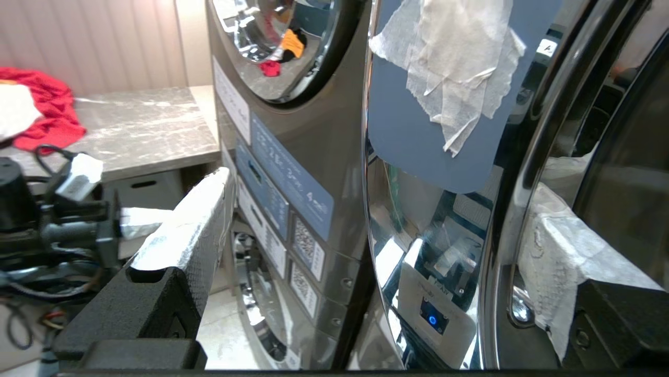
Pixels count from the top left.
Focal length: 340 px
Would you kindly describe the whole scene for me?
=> The view shows the shiny, dark grey fronts of what look like front-loading laundry machines, with a round door standing open and pieces of tape stuck on it. On the left is a grey marble-patterned counter with red and white fabric on it, in front of a pale panelled wall. Part of some black robotic equipment with cables is also visible on the left.
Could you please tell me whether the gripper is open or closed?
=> The gripper is open, with its two fingers spread well apart.
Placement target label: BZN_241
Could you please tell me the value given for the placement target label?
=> The placement target label is BZN_241.
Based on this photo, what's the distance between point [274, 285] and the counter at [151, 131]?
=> about 67.4 centimeters
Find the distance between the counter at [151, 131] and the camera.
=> about 115.0 centimeters
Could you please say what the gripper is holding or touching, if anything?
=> The gripper doesn't appear to be holding anything, though its right finger is close to the edge of the open machine door and may be touching it.
